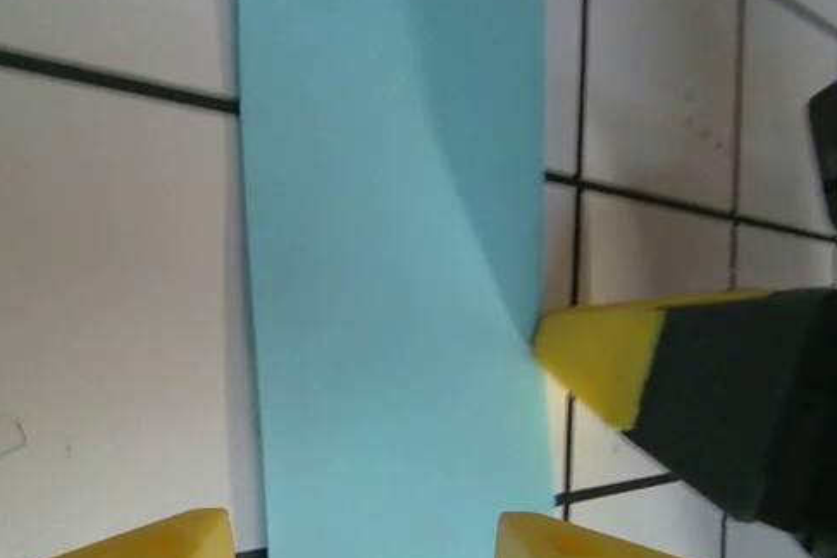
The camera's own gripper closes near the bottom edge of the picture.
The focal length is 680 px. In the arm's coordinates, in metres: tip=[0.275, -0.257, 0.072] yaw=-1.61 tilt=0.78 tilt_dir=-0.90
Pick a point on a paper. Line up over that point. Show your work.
Paper: at (390, 312)
Where the gripper would land: (184, 462)
Offset right in the image ≈ 0.054 m
Offset up in the image ≈ 0.031 m
Image right, in the arm's axes = (cos(yaw), sin(yaw)) = (cos(-1.61), sin(-1.61)) = (-0.039, -0.999)
Image up, in the arm's axes = (-sin(yaw), cos(yaw)) = (0.999, -0.039)
Move = offset right × image right + offset up × image up = 0.054 × (-0.039, -0.999) + 0.031 × (0.999, -0.039) = (0.029, -0.055) m
Target = tip + move = (0.275, -0.257) + (0.029, -0.055) = (0.304, -0.312) m
Distance to move = √(0.029² + (-0.055)²) = 0.062 m
Lined up already (within 0.02 m)? 0.062 ≥ 0.02, so no
